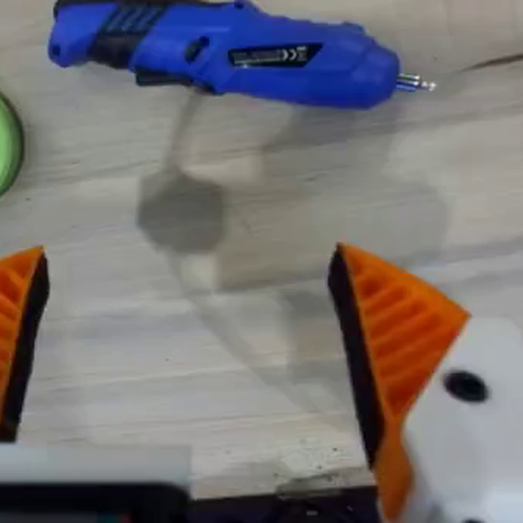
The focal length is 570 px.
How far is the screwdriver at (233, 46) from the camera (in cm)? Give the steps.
Actual size ~ 19.8 cm
Edges: (53, 25), (399, 66)
Size in pixels = sqrt((399 - 53)**2 + (66 - 25)**2) = 348 px
Distance = focal length * actual size / size in pixels = 570 * 19.8 / 348 = 32.4 cm
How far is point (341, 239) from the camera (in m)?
0.37
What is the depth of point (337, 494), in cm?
40.0
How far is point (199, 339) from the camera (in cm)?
39.7
